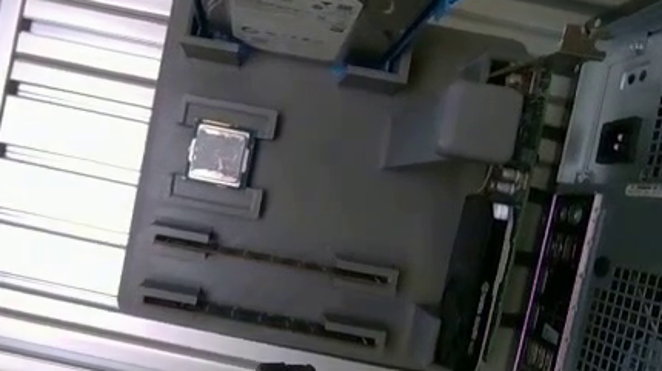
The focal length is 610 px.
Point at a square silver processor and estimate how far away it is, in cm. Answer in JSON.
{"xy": [220, 147], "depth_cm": 35.5}
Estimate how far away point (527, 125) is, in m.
0.295
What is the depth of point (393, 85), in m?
0.336
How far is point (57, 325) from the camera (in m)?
0.376
